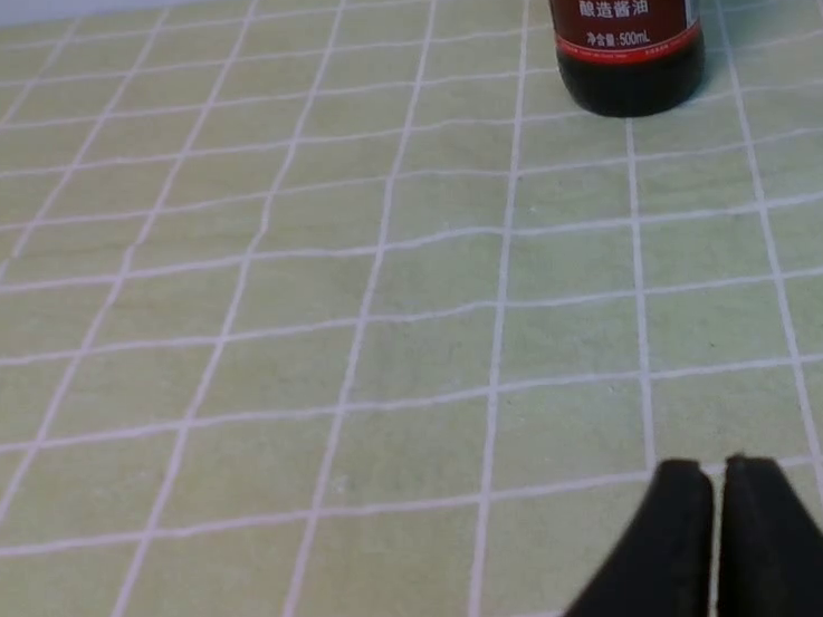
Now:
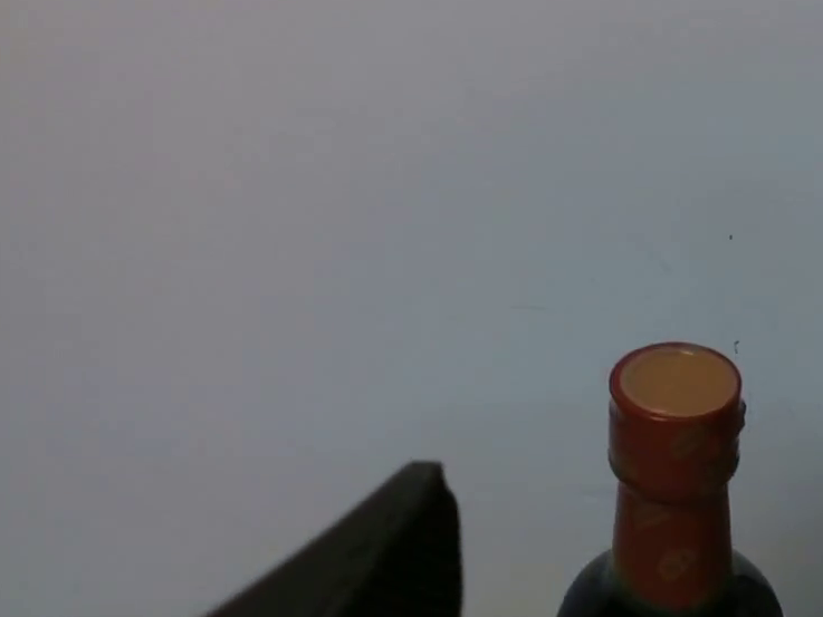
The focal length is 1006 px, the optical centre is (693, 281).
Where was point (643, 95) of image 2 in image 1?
out of view
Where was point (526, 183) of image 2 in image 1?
out of view
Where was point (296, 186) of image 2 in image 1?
out of view
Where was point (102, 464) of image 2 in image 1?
out of view
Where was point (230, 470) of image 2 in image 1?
out of view
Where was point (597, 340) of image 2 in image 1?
out of view
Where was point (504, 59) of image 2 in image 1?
out of view
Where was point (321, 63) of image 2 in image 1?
out of view
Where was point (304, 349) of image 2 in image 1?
out of view
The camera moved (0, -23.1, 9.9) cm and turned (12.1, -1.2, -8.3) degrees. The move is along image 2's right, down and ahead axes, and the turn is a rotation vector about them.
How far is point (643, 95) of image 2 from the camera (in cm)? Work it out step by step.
Match in image 1: out of view, so can't triangulate
Estimated depth ≈ 34.3 cm
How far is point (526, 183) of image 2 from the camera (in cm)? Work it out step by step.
Match in image 1: out of view, so can't triangulate
Estimated depth ≈ 35.9 cm
